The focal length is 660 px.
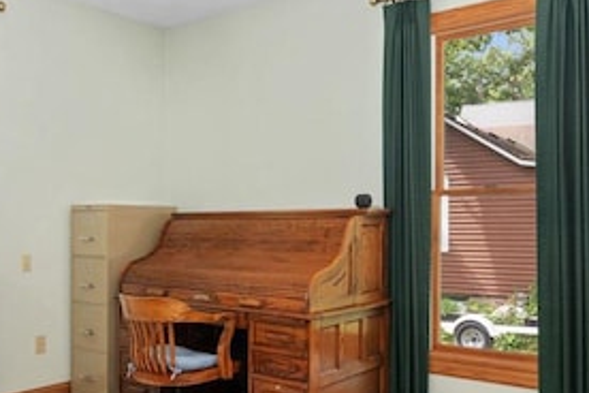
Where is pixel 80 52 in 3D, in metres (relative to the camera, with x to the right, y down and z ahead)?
(-1.47, -0.97, 4.36)

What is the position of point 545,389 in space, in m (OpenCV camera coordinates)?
(1.20, 0.94, 3.28)

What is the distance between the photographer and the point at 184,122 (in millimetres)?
4867

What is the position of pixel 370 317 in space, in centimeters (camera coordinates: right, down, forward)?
(41, 67, 368)

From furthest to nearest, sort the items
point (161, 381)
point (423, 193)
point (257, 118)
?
point (257, 118) → point (423, 193) → point (161, 381)

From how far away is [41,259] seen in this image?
4078mm

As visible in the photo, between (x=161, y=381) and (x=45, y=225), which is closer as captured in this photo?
(x=161, y=381)

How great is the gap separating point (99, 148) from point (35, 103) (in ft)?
1.87

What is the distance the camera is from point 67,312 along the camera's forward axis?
4224 millimetres

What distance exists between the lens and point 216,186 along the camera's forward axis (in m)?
4.65

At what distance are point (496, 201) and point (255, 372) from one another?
160 centimetres

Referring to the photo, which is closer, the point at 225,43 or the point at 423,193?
the point at 423,193

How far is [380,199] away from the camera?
3913mm

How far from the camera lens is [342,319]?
11.2 feet

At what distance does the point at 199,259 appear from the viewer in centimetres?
395

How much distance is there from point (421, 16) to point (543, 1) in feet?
2.09

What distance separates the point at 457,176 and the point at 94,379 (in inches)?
100

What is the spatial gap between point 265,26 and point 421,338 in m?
2.27

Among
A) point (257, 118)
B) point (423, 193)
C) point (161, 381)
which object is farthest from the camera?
point (257, 118)

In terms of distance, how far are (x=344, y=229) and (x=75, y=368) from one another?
2052 millimetres

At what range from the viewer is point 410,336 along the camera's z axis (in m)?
3.69

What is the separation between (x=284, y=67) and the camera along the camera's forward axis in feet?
14.3

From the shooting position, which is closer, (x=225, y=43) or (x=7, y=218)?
(x=7, y=218)
